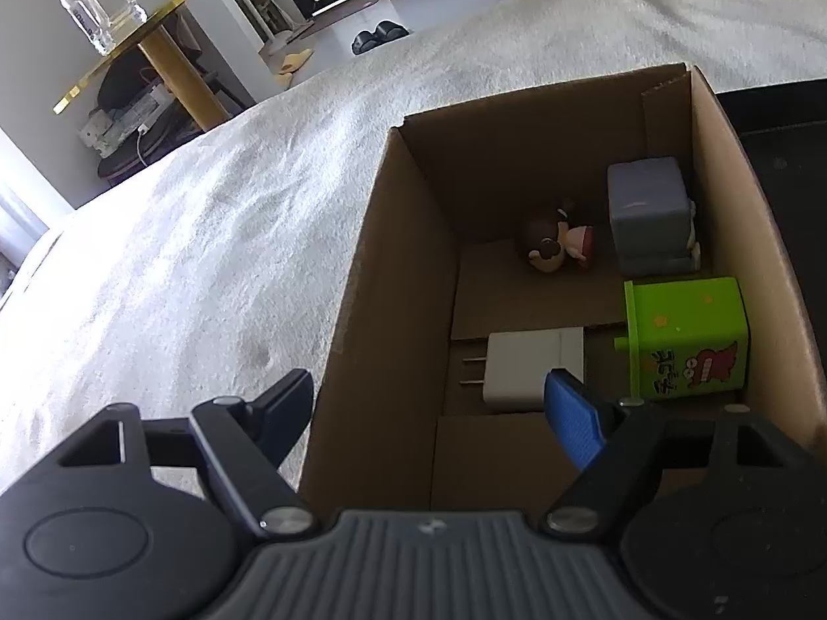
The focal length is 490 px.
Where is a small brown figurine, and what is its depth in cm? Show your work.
Position in the image: (547, 239)
Edges: (518, 240), (592, 240)
Apparent size = 592 - 518 = 74 px
Real size ~ 3.6 cm
Depth = focal length * real size / apparent size = 490 * 3.6 / 74 = 23.8 cm
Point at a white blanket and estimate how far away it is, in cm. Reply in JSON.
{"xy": [197, 281], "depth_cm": 42.4}
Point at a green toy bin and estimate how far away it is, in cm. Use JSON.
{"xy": [686, 343], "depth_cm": 15.1}
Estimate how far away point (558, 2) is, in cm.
50.2
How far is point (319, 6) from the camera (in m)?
2.836
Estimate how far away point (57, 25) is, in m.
1.173
